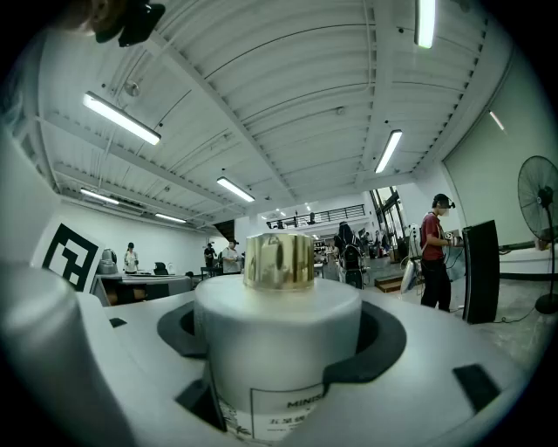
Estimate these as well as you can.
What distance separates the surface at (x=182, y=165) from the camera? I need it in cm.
202.8 cm
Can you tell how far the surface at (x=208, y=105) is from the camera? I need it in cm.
104.2 cm
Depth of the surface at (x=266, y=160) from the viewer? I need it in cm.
214.8 cm
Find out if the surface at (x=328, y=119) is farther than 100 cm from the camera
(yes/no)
yes
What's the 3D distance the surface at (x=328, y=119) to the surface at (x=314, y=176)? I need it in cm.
151.8 cm
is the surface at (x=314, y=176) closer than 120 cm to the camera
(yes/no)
no
